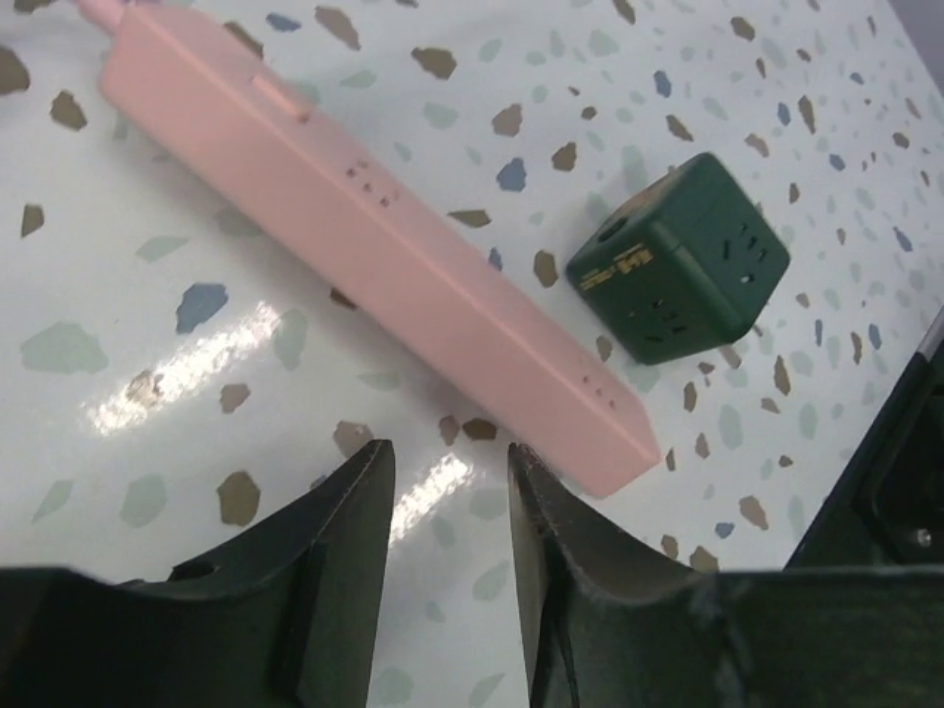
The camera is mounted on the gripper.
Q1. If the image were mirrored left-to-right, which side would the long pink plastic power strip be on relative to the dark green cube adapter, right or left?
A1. right

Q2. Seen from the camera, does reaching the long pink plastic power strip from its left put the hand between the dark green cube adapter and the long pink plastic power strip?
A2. no

